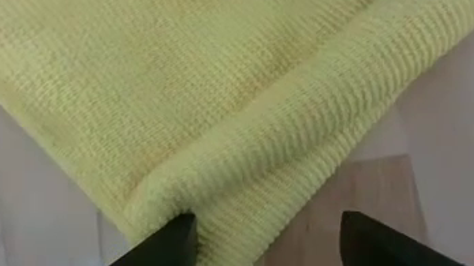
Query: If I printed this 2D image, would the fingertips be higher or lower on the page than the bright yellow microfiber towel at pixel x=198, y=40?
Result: lower
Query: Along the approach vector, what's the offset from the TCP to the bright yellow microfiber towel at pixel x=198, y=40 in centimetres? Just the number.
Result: 3.9
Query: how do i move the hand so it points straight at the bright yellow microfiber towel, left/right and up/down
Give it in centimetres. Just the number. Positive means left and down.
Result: 1.8, -4.3
